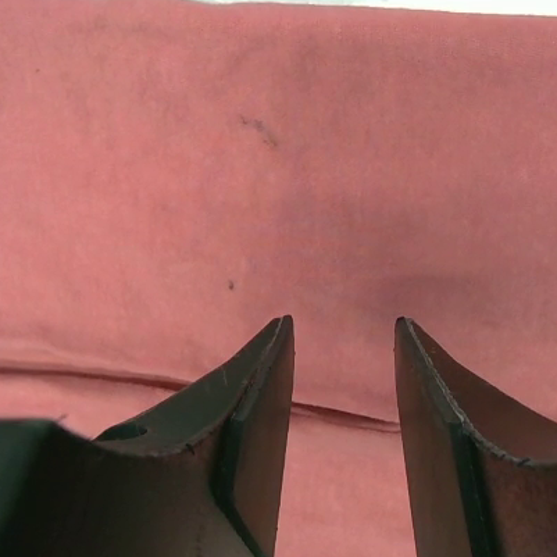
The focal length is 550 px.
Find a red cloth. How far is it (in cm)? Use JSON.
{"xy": [136, 177], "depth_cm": 18.3}
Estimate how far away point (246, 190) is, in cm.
17.9
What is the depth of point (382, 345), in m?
0.190
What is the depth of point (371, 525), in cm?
21.8
